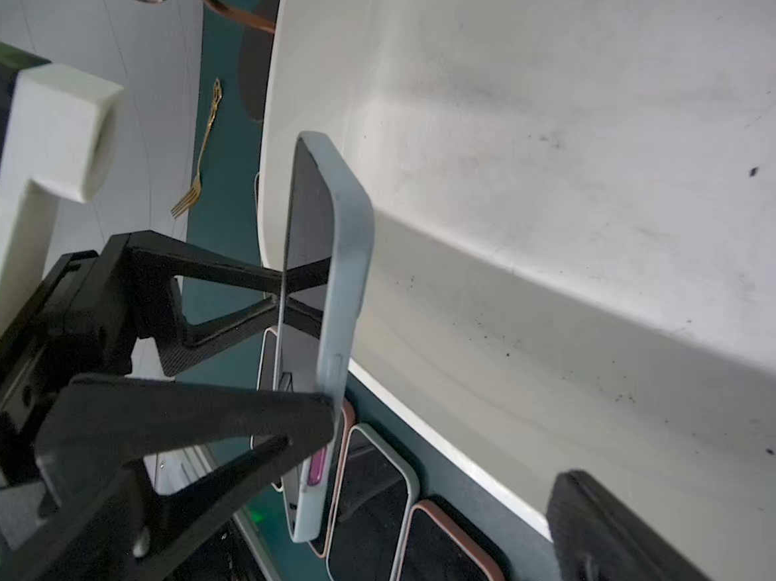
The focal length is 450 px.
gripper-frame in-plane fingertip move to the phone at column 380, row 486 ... right 35 millimetres, down 220 millimetres
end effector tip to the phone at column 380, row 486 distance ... 281 millimetres
